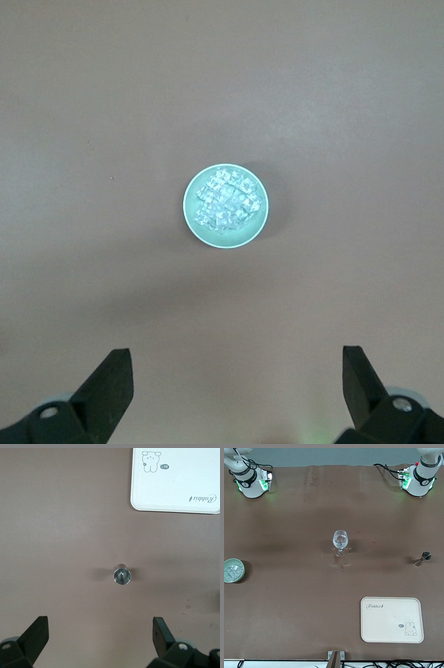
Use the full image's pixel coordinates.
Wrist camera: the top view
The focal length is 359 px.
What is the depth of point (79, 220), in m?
0.61
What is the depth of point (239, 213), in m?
0.59
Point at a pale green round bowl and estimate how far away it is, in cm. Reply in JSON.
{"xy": [189, 216], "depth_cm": 57.6}
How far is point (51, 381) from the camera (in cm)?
66.3
